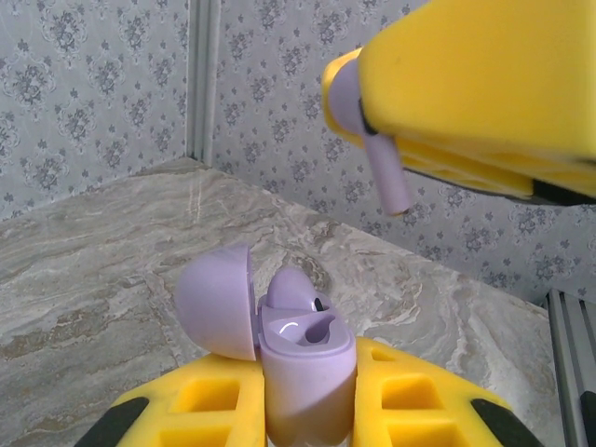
**What's the depth of the glossy hollow seen at (312,328) in this frame?**
Roughly 7.8 centimetres from the viewpoint.

**Depth of the spot at pixel (95,223) minus depth of the lilac charging case seen at (307,367)?**
45.3 centimetres behind.

**From where this photo was taken, how far away is the spot at pixel (270,396)?**
7.2 centimetres or so.

**Any idea how far the glossy hollow seen at (312,328) is from the lilac charging case seen at (307,367)?**
My estimate is 1.2 centimetres.

